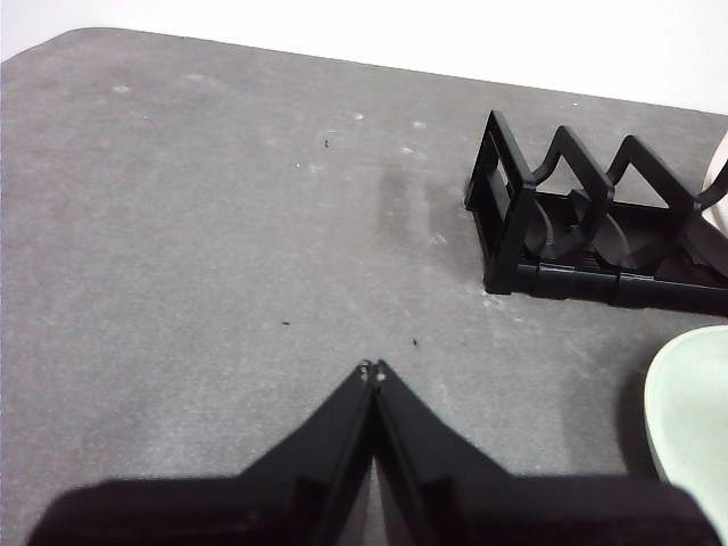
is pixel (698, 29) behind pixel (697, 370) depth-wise yes
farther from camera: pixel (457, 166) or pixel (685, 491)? That would be pixel (457, 166).
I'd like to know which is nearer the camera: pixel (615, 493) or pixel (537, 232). Pixel (615, 493) is the nearer one.
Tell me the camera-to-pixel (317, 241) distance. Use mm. That's 349 millimeters.
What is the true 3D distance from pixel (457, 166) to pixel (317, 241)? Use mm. Best guess: 186 millimeters.
